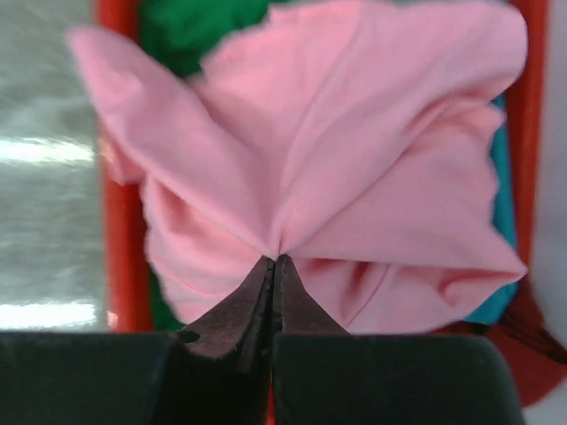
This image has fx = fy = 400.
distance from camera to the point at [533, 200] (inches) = 11.2
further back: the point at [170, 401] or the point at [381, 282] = point at [381, 282]
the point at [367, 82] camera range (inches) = 8.5
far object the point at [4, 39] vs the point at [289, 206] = point at [4, 39]
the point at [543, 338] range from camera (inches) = 10.4
